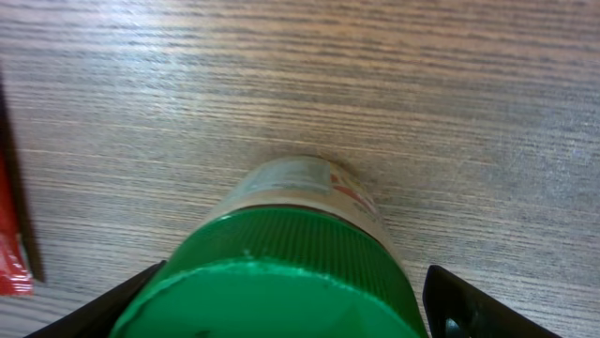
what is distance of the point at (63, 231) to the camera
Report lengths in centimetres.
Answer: About 15 cm.
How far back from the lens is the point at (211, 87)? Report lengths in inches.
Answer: About 5 in.
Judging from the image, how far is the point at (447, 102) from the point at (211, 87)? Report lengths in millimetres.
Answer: About 95 mm.
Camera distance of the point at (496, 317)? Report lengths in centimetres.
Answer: About 6 cm.
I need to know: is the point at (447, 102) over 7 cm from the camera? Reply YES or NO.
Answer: YES.
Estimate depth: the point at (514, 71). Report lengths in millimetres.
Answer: About 114 mm.
